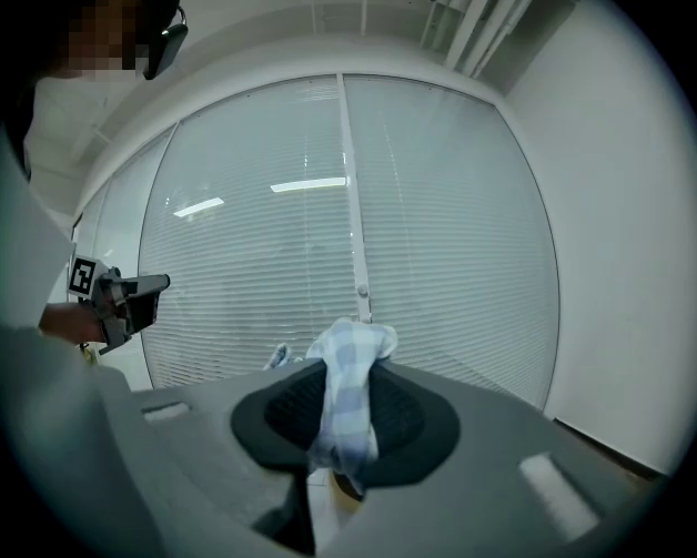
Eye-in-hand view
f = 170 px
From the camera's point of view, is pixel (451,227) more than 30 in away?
nope
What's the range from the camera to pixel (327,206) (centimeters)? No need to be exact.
57
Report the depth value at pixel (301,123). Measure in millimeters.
580
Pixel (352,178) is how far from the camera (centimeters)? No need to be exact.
56
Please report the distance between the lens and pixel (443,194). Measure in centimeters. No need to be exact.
58
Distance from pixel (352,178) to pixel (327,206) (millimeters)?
144
